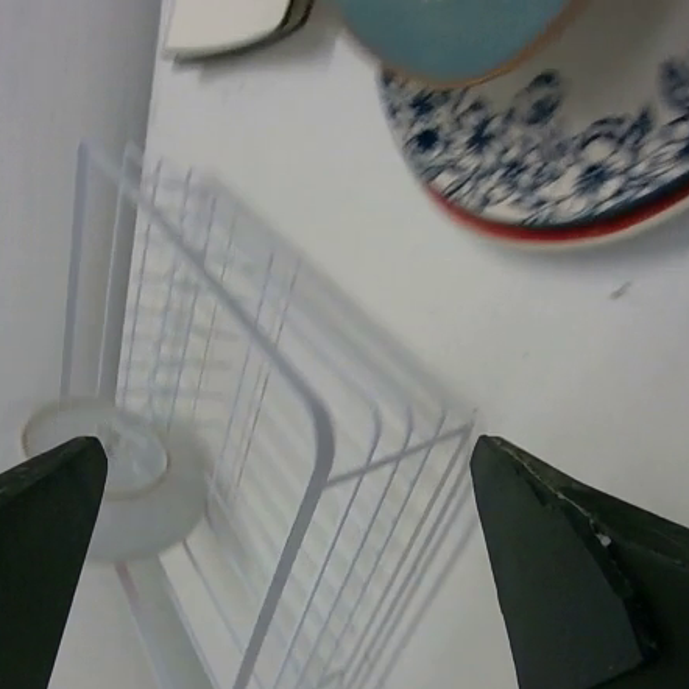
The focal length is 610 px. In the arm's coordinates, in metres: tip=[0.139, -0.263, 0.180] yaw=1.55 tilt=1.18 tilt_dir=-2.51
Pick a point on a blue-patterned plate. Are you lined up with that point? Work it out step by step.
Blue-patterned plate: pixel (652, 86)
Where the gripper would land, going straight down: (651, 406)
Offset right in the picture ≈ 0.012 m
Offset up in the picture ≈ 0.117 m
Picture right, in the arm's axes = (cos(yaw), sin(yaw)) = (cos(1.55), sin(1.55)) = (0.021, 1.000)
Picture up, in the arm's axes = (-sin(yaw), cos(yaw)) = (-1.000, 0.021)
Move = offset right × picture right + offset up × picture up = 0.012 × (0.021, 1.000) + 0.117 × (-1.000, 0.021) = (-0.117, 0.014) m
New position = tip + move = (0.139, -0.263) + (-0.117, 0.014) = (0.022, -0.249) m
Length of the move = √((-0.117)² + 0.014²) = 0.118 m
Lined up (within 0.02 m)? 0.118 ≥ 0.02, so no
